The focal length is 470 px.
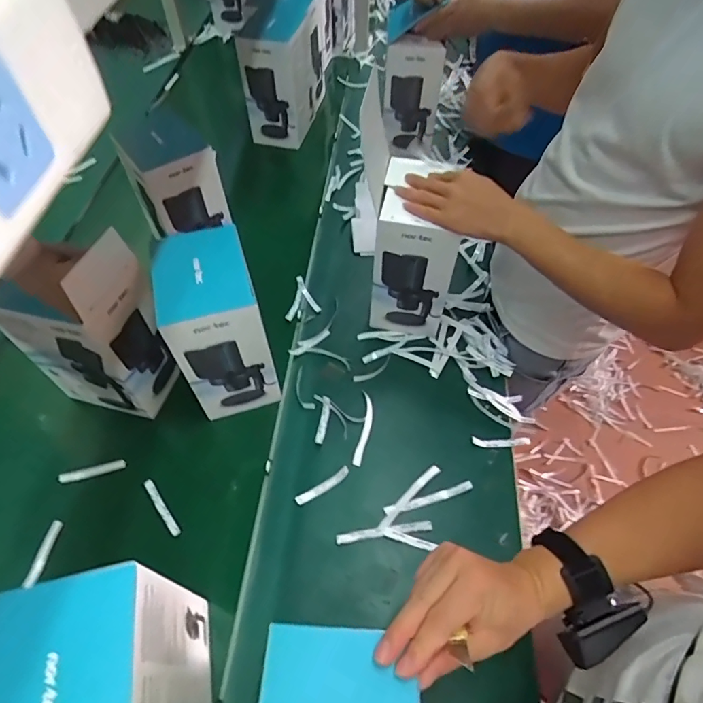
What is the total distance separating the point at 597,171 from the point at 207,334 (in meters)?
0.50

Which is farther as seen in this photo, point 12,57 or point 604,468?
point 604,468

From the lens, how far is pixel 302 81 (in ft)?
3.57

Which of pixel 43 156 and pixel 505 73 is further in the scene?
pixel 505 73

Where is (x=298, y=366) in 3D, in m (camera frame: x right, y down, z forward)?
(-0.087, 0.024, 0.766)

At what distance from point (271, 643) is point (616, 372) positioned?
1.65m

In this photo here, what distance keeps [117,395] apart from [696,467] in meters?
1.63

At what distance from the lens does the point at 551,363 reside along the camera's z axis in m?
0.75

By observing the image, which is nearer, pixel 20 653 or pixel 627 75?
pixel 20 653

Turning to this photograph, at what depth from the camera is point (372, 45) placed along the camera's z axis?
4.750 ft

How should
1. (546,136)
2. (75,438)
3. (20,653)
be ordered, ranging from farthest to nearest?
(546,136) > (75,438) > (20,653)

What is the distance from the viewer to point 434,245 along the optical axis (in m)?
0.64

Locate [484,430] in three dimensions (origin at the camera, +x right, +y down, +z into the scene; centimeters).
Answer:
(19.9, 11.9, 70.3)

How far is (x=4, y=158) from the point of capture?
0.13 m

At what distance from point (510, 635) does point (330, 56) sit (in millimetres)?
1481

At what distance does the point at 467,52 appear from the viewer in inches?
49.27

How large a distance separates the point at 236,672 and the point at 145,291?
0.48 m

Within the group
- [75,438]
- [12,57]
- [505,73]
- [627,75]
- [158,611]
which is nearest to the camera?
[12,57]

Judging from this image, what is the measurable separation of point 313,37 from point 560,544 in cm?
116.2

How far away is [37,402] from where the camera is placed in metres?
0.74

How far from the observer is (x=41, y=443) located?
72.5cm

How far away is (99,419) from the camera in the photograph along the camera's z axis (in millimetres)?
745

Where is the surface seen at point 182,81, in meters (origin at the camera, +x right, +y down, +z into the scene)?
(-0.505, -0.806, 1.404)
